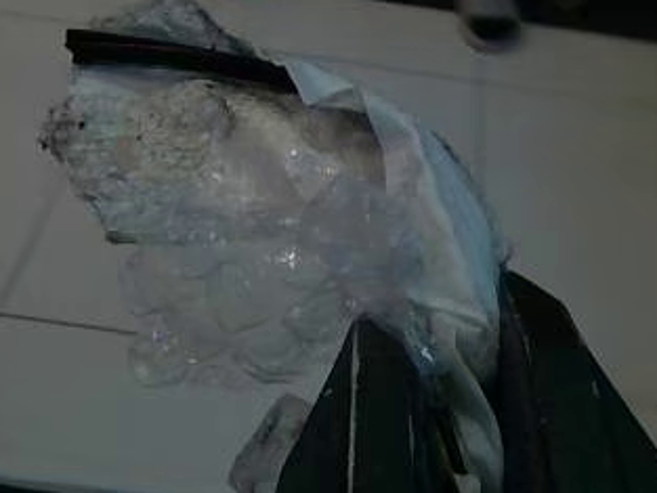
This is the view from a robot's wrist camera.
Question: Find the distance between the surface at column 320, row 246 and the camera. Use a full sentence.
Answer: From where the picture was taken, the surface at column 320, row 246 is about 11.1 cm away.

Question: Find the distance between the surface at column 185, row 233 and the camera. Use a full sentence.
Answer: From where the picture was taken, the surface at column 185, row 233 is about 12.2 cm away.

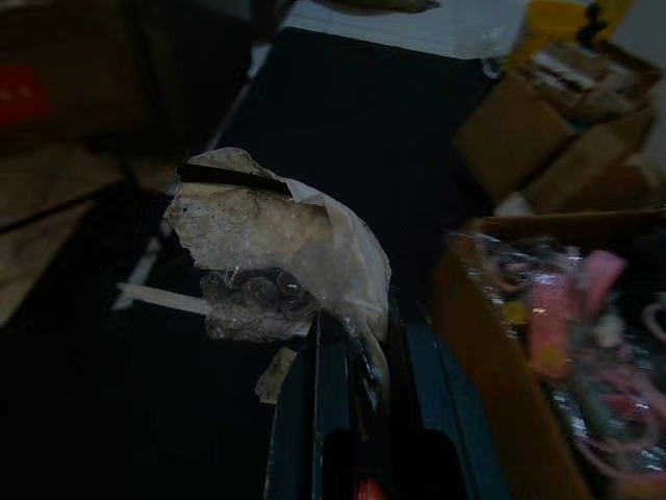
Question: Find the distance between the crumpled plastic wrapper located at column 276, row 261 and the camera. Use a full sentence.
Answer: From where the picture was taken, the crumpled plastic wrapper located at column 276, row 261 is about 10.7 cm away.

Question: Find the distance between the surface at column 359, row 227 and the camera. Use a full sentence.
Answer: From where the picture was taken, the surface at column 359, row 227 is about 11.0 cm away.

